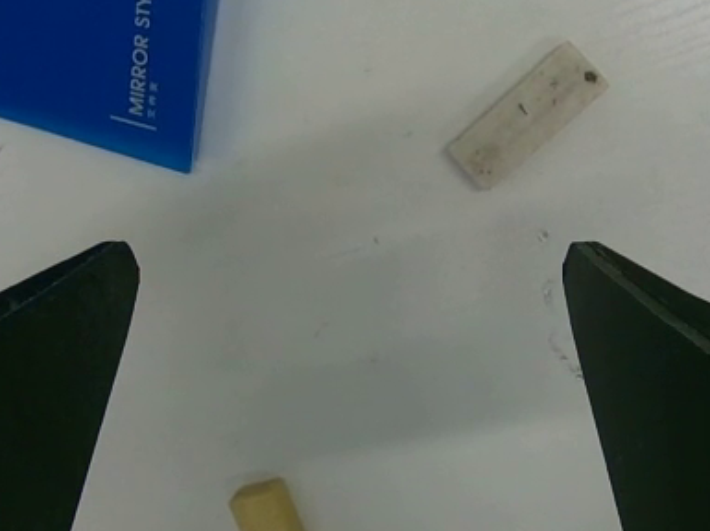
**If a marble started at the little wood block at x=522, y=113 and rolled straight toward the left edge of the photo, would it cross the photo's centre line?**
yes

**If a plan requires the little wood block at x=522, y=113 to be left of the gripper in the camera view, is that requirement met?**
no

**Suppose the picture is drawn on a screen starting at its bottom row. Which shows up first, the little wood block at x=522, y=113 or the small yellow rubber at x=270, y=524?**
the small yellow rubber

